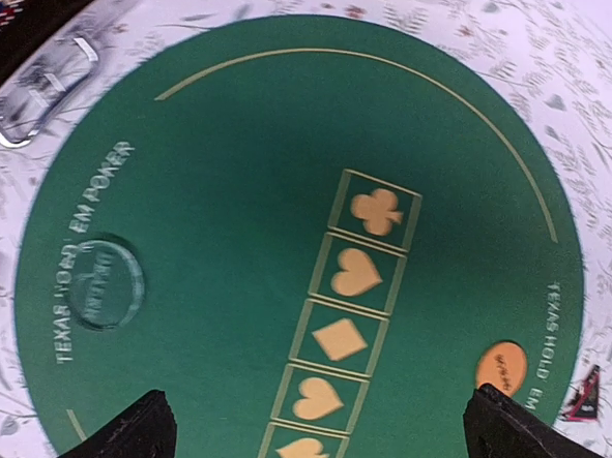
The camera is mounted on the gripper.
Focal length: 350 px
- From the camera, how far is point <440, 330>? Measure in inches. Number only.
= 9.2
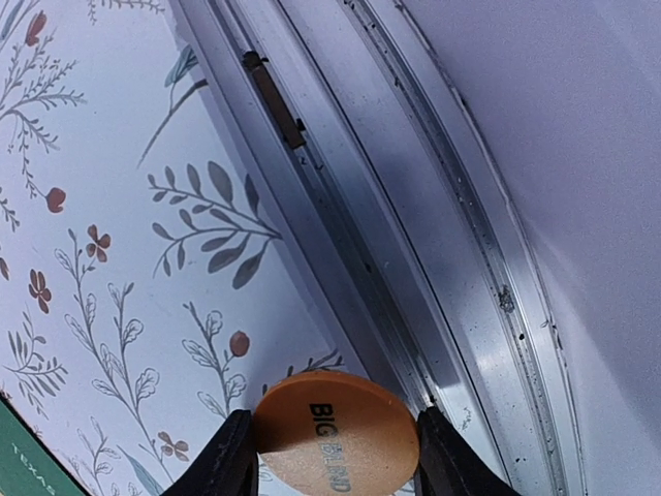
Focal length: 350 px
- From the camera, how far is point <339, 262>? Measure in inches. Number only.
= 4.0
